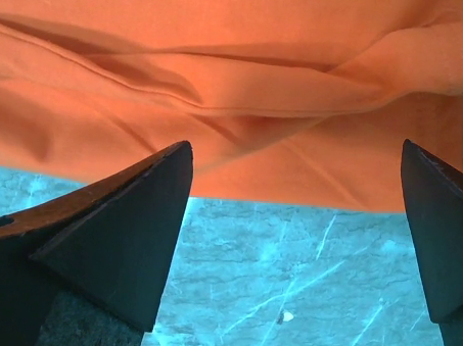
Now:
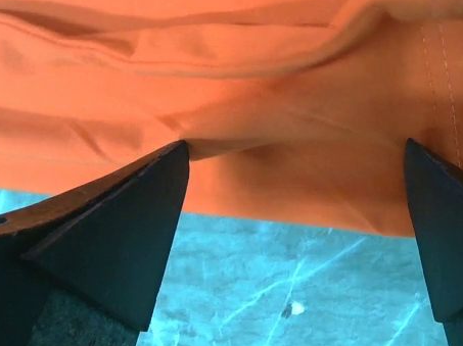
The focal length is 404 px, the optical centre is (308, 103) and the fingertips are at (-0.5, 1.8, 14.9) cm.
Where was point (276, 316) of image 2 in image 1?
[270, 324]
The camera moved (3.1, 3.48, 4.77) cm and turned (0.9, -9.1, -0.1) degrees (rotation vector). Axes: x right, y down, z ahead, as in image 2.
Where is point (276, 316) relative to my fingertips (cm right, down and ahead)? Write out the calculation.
In image 1: (270, 324)
Lens distortion: small
With the camera's turn undone = (270, 324) rotated by (-0.9, 9.1, 0.1) degrees = (334, 332)
Disparity in x = 334 - 276 = 58 px
Pixels from centre = 334 - 308 = 26 px
Depth = (focal length · move right - pixels from centre · move ahead) / disparity = (404 · 3.1 - 26 · 4.77) / 58 = (1252.4 - 124.02) / 58 = 1128.38 / 58 = 19.5 cm
Right of the camera = (x - centre x) · depth / focal length = (276 - 308) · 19.5 / 404 = -1.5 cm
Down from the camera = (y - centre y) · depth / focal length = (316 - 103) · 19.5 / 404 = 10.3 cm
Offset = (right, down, depth) - fingertips = (-1.5, 10.3, 19.5) - (-0.5, 1.8, 14.9) = (-1.0, 8.5, 4.6) cm
If I closed now, would that point be between the fingertips? no
